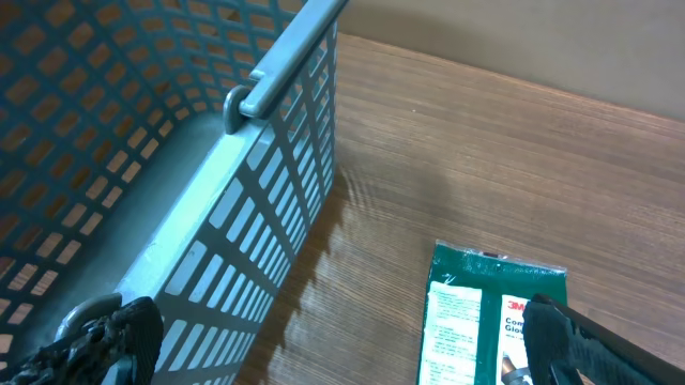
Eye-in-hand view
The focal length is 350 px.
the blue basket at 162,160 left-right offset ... Left: 9.3 in
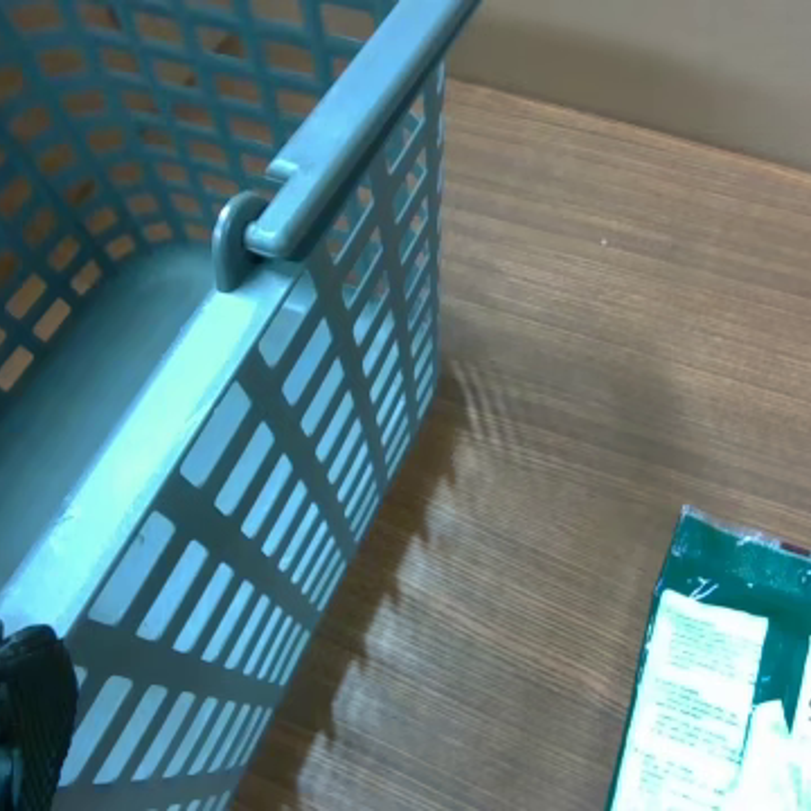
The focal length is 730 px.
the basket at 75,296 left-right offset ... Left: 9.4 in
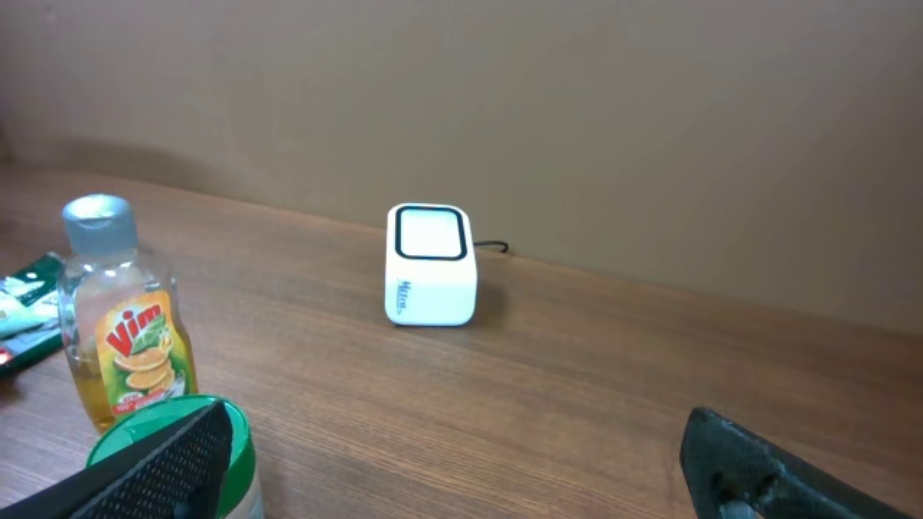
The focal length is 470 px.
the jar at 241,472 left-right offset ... Left: 3.9 in
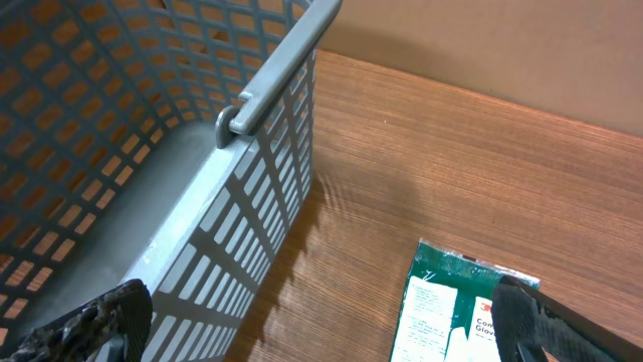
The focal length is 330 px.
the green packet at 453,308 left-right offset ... Right: 5.6 in
